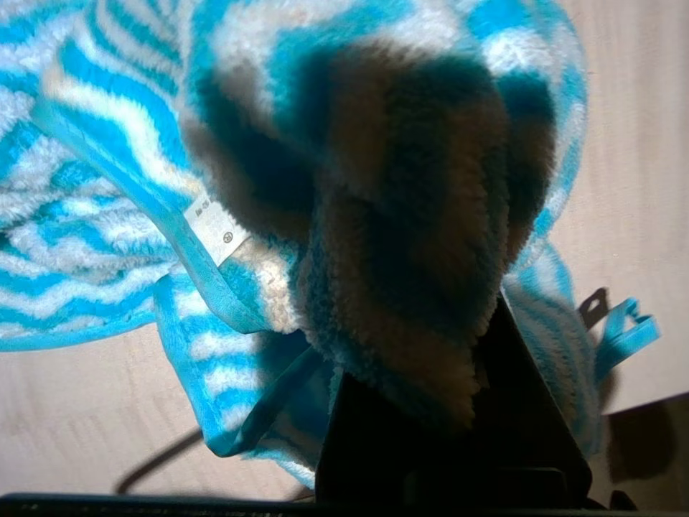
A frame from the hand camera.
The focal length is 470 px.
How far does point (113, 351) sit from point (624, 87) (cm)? About 26.6 centimeters
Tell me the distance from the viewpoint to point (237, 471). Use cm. About 23.6 centimeters
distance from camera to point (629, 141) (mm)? About 212 millimeters
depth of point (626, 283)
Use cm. About 22.4 centimeters
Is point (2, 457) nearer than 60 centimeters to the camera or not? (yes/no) Yes
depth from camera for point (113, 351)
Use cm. About 22.2 centimeters
